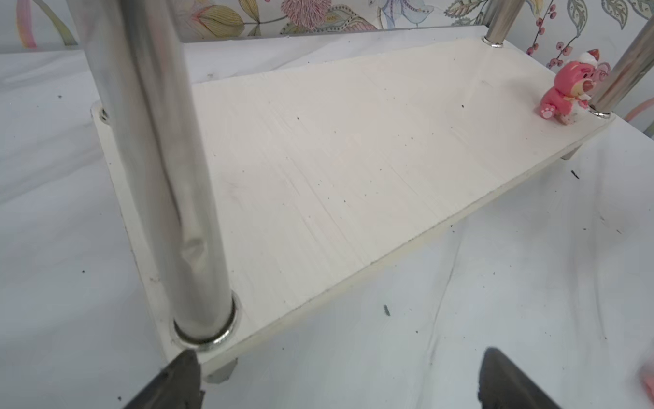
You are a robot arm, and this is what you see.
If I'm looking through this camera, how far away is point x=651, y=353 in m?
Roughly 0.263 metres from the viewpoint.
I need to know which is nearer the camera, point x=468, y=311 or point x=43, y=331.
The nearer one is point x=43, y=331.
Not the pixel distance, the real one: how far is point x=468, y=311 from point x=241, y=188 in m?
It comes to 0.195 metres.
